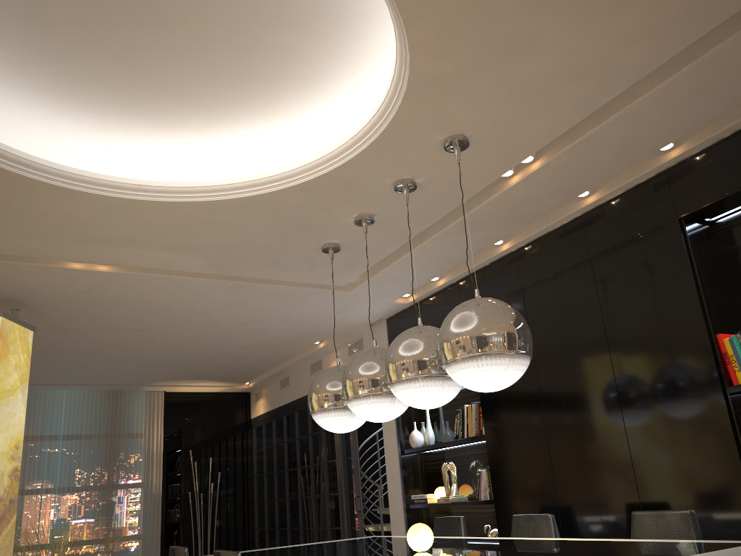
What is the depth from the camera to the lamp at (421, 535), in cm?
300.6
